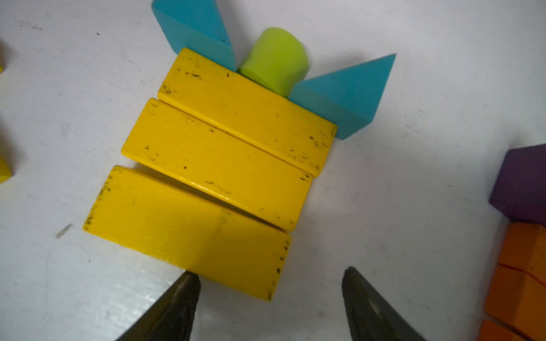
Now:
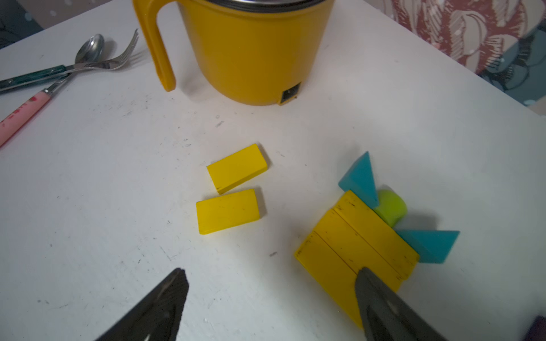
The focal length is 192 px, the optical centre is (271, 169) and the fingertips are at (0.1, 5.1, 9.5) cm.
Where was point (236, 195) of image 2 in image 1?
out of view
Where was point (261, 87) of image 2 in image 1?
out of view
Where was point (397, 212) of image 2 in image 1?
[288, 65]
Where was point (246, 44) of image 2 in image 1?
out of view
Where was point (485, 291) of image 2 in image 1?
[440, 144]
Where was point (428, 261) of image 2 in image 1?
[352, 128]
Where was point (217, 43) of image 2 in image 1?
out of view
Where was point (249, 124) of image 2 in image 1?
out of view
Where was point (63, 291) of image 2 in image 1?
out of view
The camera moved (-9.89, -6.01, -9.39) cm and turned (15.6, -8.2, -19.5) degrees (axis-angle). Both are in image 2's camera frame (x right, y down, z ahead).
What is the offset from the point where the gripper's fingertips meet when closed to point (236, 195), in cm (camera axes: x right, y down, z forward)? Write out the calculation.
In image 1: out of view, so can't triangulate
Depth ≈ 19.8 cm
Right of the camera = (x − centre x) × depth ÷ focal length = (236 − 271) × 19.8 ÷ 192 = -3.6 cm
Down from the camera = (y − centre y) × depth ÷ focal length = (195 − 169) × 19.8 ÷ 192 = 2.7 cm
From the fingertips = (right, down, depth) − fingertips = (-3.6, 2.7, 19.8) − (0.1, 5.1, 9.5) = (-3.7, -2.4, 10.3) cm
Between the fingers? no
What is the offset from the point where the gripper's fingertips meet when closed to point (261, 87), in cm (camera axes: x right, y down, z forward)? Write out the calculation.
In image 1: out of view, so can't triangulate
Depth ≈ 21.7 cm
Right of the camera ≈ -1.1 cm
Down from the camera ≈ -8.6 cm
From the fingertips = (right, down, depth) − fingertips = (-1.1, -8.6, 21.7) − (0.1, 5.1, 9.5) = (-1.2, -13.7, 12.2) cm
Between the fingers? no
